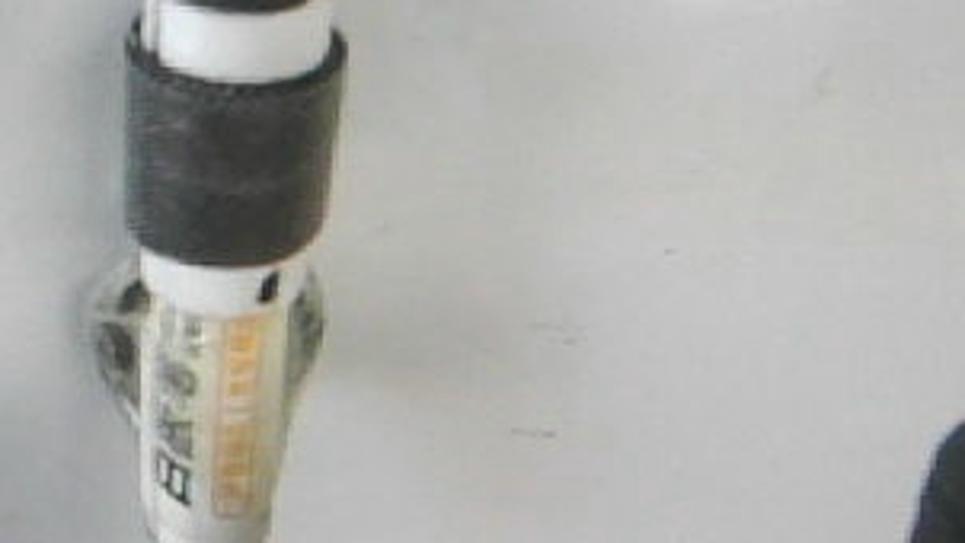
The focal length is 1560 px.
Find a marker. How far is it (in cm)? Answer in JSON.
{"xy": [238, 59], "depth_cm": 15.5}
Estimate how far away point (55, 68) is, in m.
0.175
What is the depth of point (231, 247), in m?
0.166
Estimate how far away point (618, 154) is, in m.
0.196
